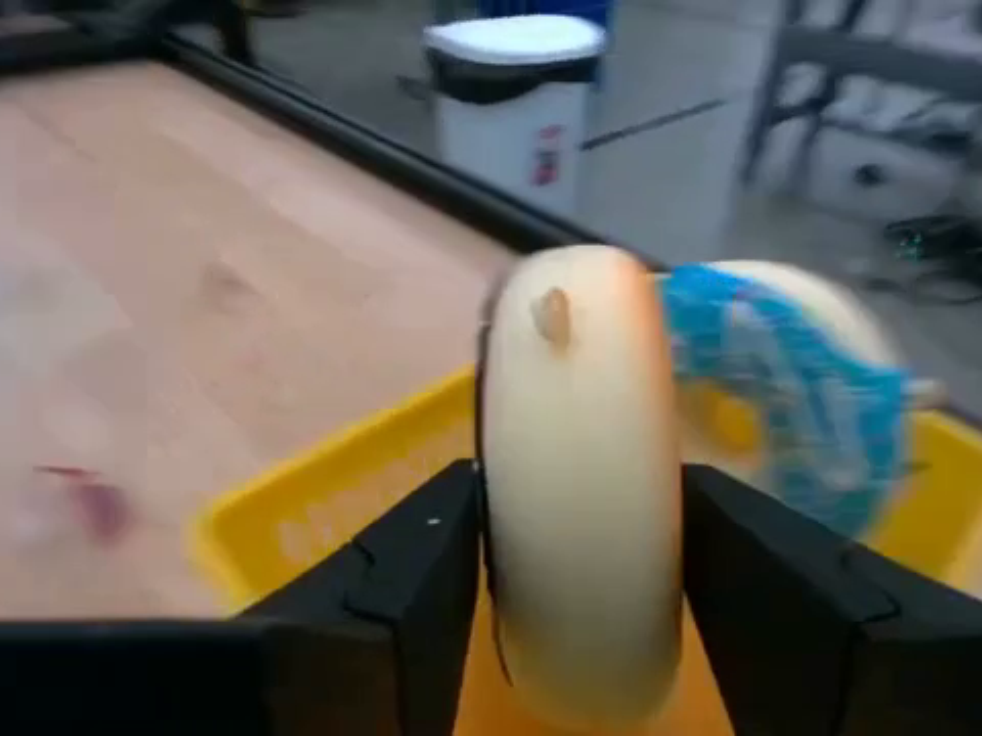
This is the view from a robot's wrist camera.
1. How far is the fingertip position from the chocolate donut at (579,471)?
2.3 cm
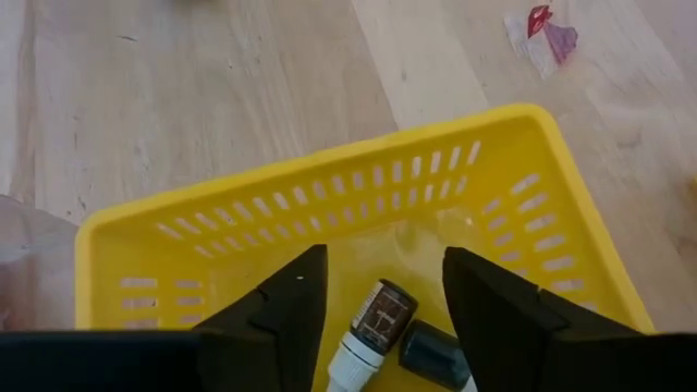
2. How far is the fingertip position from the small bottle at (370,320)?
3.7 cm
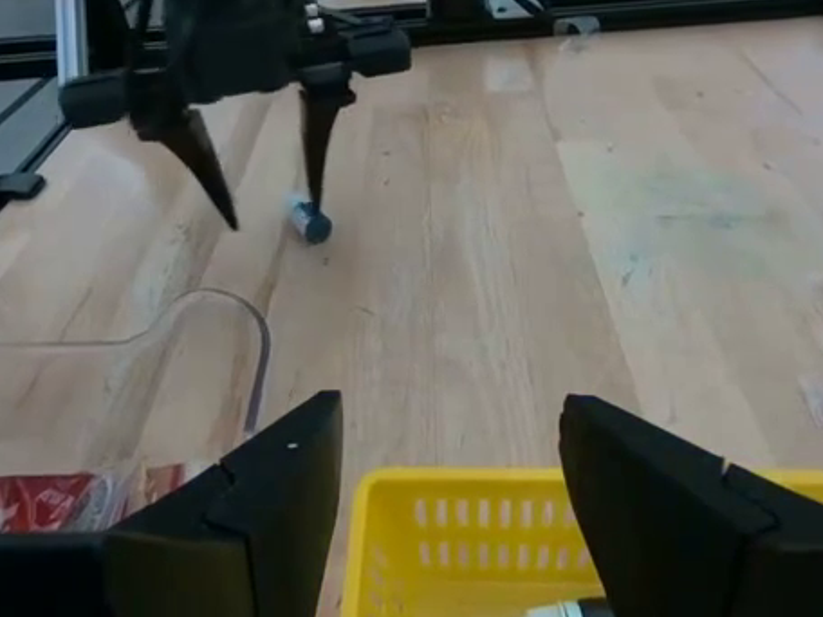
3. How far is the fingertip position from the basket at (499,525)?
10.8 cm
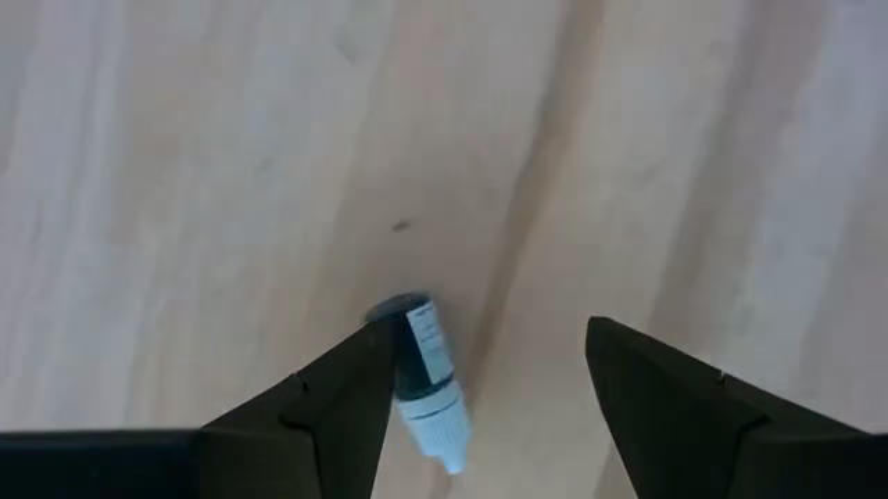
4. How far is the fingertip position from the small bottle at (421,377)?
2.0 cm
